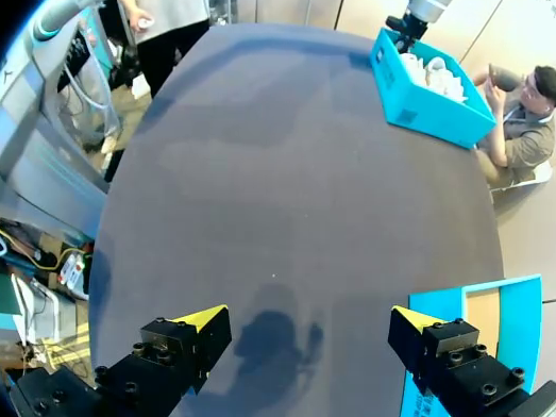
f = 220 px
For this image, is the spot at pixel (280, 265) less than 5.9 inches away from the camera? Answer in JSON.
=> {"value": false}
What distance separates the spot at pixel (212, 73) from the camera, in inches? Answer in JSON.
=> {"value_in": 22.0}
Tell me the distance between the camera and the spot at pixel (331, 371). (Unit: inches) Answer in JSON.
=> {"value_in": 11.2}
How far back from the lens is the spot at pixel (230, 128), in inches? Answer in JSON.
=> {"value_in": 18.4}
